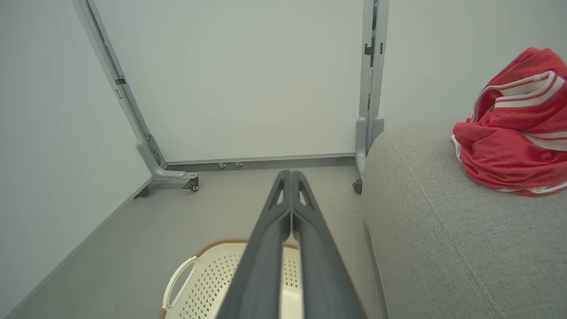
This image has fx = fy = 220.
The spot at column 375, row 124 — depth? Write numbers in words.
eighty-five centimetres
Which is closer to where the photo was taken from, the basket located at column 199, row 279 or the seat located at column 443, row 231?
the seat
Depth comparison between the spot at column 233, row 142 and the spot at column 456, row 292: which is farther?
the spot at column 233, row 142
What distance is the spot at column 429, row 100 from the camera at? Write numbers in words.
seventy-eight centimetres
